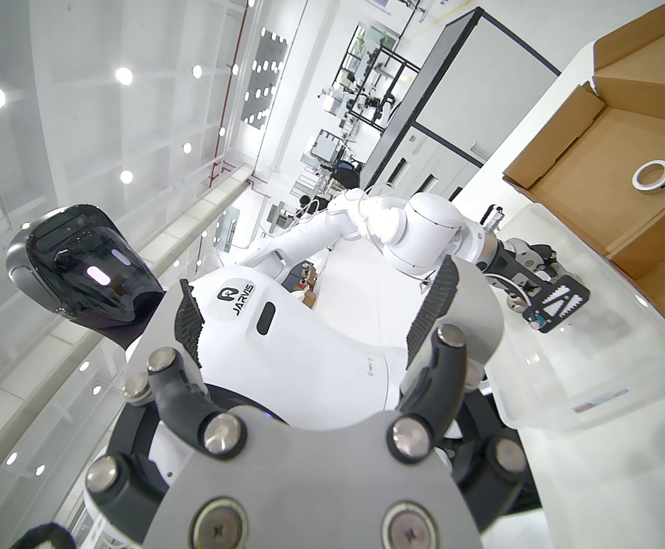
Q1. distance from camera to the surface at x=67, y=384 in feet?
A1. Close to 11.4 ft.

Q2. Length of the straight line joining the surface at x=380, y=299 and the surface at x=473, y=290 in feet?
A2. Around 11.5 ft.

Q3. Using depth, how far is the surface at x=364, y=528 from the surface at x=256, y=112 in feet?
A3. Around 22.0 ft, point to point.

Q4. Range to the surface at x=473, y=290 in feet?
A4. Looks like 0.3 ft.

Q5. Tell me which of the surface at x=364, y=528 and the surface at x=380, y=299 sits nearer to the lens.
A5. It looks like the surface at x=364, y=528 is nearer.

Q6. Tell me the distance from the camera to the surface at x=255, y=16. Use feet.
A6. 14.4 ft, roughly.

